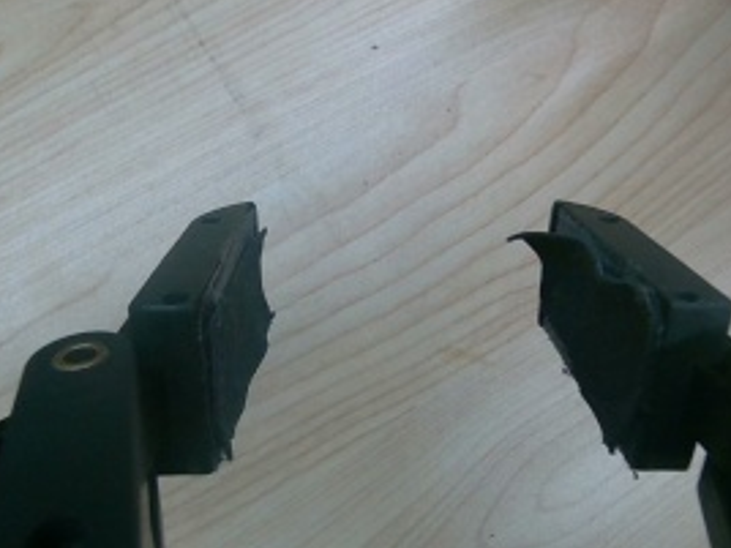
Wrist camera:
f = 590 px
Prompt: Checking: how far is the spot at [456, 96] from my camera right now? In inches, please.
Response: 8.2 in

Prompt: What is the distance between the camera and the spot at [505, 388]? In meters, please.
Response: 0.187 m

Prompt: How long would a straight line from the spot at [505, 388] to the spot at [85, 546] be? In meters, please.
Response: 0.152 m

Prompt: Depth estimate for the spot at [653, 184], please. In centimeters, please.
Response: 20.3 cm

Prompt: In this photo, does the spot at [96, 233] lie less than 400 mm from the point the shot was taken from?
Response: Yep

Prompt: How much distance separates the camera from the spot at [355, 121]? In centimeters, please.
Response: 20.4 cm

